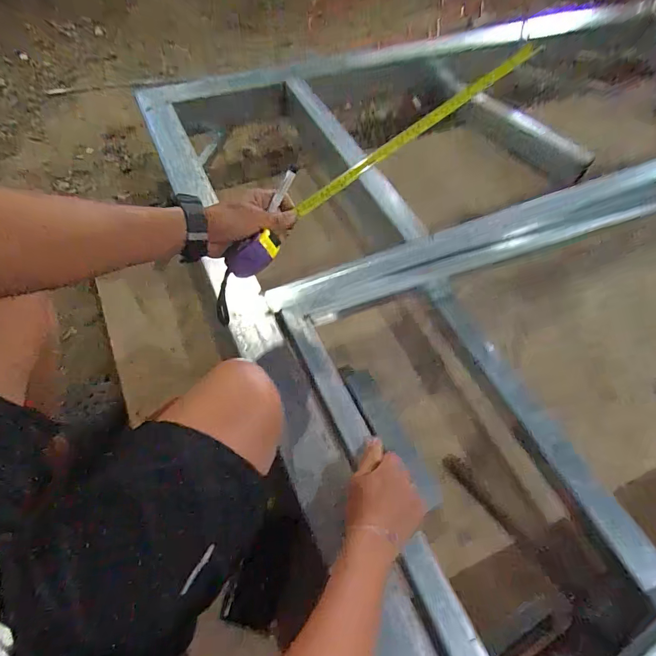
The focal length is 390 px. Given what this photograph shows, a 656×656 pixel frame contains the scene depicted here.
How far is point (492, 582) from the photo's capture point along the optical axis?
637mm

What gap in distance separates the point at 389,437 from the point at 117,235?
0.523 m

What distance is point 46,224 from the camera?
36.6 cm

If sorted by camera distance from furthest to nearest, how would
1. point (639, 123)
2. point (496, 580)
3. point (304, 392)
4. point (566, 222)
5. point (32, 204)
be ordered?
point (639, 123) > point (566, 222) > point (496, 580) > point (304, 392) > point (32, 204)

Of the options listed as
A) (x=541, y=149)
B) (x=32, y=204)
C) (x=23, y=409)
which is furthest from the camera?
(x=541, y=149)

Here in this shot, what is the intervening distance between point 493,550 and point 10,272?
0.771 meters

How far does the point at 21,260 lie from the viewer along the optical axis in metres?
0.358

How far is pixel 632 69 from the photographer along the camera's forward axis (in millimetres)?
1308

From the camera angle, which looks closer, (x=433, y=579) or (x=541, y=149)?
(x=433, y=579)

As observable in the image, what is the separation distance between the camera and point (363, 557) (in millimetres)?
405

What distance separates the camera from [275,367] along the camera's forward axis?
596mm

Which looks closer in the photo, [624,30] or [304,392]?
[304,392]

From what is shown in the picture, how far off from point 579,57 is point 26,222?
1670 mm

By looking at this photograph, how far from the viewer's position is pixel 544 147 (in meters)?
1.159

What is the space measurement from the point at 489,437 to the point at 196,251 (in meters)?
0.591

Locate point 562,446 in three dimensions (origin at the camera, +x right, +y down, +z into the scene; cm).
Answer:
(37.3, 18.8, 61.7)

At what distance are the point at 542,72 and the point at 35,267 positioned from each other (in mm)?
1561

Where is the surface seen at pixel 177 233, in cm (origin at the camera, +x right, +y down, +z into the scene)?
(-16.9, -10.6, 43.4)

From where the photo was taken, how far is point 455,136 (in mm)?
1151

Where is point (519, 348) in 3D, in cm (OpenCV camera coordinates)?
(42.7, 4.7, 86.4)

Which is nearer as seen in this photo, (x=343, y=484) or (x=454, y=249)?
(x=343, y=484)

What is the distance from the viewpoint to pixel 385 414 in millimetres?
703

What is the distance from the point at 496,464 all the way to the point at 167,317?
72.2 centimetres
